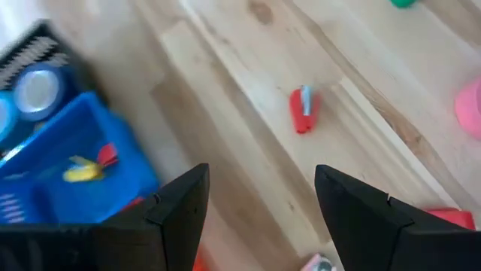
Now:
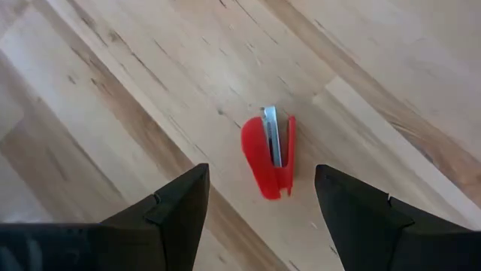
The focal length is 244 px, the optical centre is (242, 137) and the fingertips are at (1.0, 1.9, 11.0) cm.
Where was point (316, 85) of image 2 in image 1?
[334, 80]
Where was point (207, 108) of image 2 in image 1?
[271, 85]
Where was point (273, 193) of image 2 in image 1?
[302, 128]
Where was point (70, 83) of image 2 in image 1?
[195, 62]
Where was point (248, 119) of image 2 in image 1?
[293, 90]
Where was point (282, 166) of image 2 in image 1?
[309, 115]
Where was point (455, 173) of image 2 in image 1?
[404, 135]
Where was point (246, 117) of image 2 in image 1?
[292, 90]
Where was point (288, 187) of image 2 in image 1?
[311, 127]
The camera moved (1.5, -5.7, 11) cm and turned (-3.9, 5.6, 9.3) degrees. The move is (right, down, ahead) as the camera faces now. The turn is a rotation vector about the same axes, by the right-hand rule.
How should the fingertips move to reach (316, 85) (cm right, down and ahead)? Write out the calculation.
Match in image 1: (334, 80)
Lens distortion: small
With the camera's turn undone = (334, 80) rotated by (3.9, -5.6, -9.3) degrees = (298, 52)
Disparity in y = 52 - 85 = -33 px
Pixels from centre = 52 - 137 = -85 px
Depth = (focal length * move down - pixels from centre * move ahead) / disparity = (244 * (-5.7) - (-85) * 11) / (-33) = (-1390.8 - (-935)) / (-33) = -455.8 / (-33) = 13.8 cm
Right of the camera = (x - centre x) * depth / focal length = (316 - 242) * 13.8 / 244 = 4.2 cm
Down from the camera = (y - centre y) * depth / focal length = (85 - 137) * 13.8 / 244 = -2.9 cm
Offset = (right, down, depth) - fingertips = (4.2, -2.9, 13.8) - (1.0, 1.9, 11.0) = (3.2, -4.8, 2.8) cm
Would closing now pinch that exact spot? no
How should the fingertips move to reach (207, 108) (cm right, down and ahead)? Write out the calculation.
Match in image 1: (271, 85)
Lens distortion: small
With the camera's turn undone = (271, 85) rotated by (3.9, -5.6, -9.3) degrees = (237, 66)
Disparity in y = 66 - 108 = -42 px
Pixels from centre = 66 - 137 = -71 px
Depth = (focal length * move down - pixels from centre * move ahead) / disparity = (244 * (-5.7) - (-71) * 11) / (-42) = (-1390.8 - (-781)) / (-42) = -609.8 / (-42) = 14.5 cm
Right of the camera = (x - centre x) * depth / focal length = (207 - 242) * 14.5 / 244 = -2.1 cm
Down from the camera = (y - centre y) * depth / focal length = (108 - 137) * 14.5 / 244 = -1.7 cm
Offset = (right, down, depth) - fingertips = (-2.1, -1.7, 14.5) - (1.0, 1.9, 11.0) = (-3.1, -3.6, 3.5) cm
Would closing now pinch that exact spot? no
